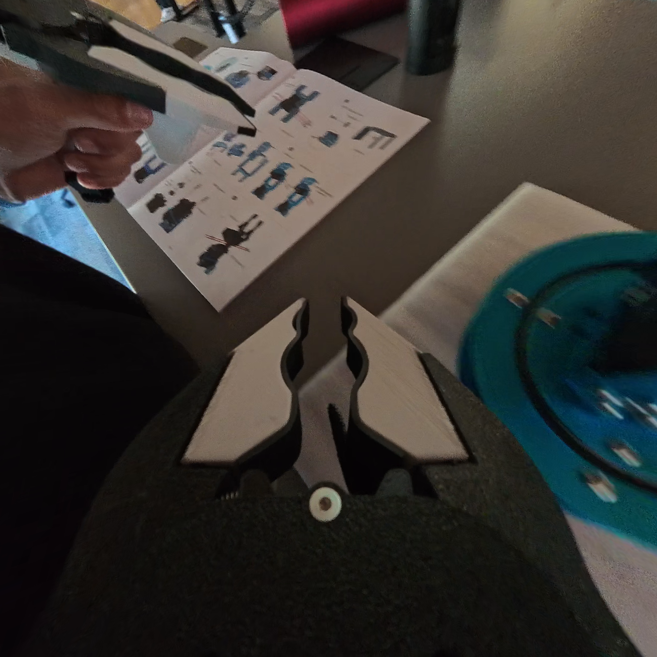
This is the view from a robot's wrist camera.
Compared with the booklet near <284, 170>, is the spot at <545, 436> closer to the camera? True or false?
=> True.
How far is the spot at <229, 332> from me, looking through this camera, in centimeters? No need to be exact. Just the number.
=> 24
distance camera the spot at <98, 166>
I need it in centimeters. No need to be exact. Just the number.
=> 22
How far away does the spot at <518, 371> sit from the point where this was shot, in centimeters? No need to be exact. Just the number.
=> 11
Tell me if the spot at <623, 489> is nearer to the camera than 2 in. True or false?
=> False.
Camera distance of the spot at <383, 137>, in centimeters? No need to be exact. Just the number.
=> 29
